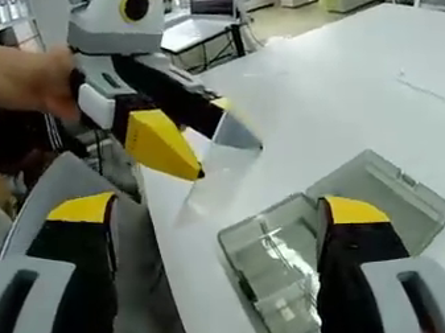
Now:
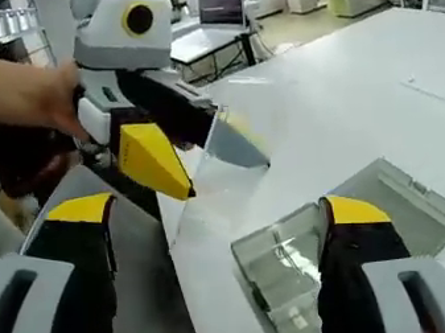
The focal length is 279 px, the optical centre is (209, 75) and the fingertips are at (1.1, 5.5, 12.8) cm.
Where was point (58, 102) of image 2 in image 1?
[50, 86]
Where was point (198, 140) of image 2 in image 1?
[195, 124]
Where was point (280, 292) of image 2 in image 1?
[267, 283]
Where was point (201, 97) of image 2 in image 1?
[195, 82]
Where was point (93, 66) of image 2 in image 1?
[89, 51]
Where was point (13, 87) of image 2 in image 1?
[4, 71]
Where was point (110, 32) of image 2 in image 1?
[107, 17]
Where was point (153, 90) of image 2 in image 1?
[149, 75]
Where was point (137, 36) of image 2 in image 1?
[133, 22]
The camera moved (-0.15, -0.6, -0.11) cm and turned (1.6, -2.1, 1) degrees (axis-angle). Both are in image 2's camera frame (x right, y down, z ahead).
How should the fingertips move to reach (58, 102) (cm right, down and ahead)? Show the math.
In image 1: (50, 86)
Lens distortion: too large to triangulate
Depth: about 22.7 cm
Right of the camera: about -13.7 cm
Down from the camera: about 2.5 cm
Offset = (right, down, depth) - fingertips = (-13.7, 2.5, 22.7) - (1.1, 5.5, 12.8) = (-14.8, -3.0, 9.9) cm
If I closed now, would that point be between the fingertips? no
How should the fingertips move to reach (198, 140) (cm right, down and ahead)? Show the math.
In image 1: (195, 124)
Lens distortion: small
Corrected for the turn = (195, 124) rotated by (-1.6, 2.1, -1) degrees = (206, 132)
Parallax in x = 206 - 198 = 8 px, too small to triangulate
Depth: about 19.2 cm
Right of the camera = (x - centre x) * depth / focal length = (198 - 209) * 19.2 / 279 = -0.8 cm
Down from the camera = (y - centre y) * depth / focal length = (140 - 75) * 19.2 / 279 = 4.5 cm
Offset = (right, down, depth) - fingertips = (-0.8, 4.5, 19.2) - (1.1, 5.5, 12.8) = (-1.9, -1.0, 6.4) cm
If I closed now, would that point be between the fingertips? no
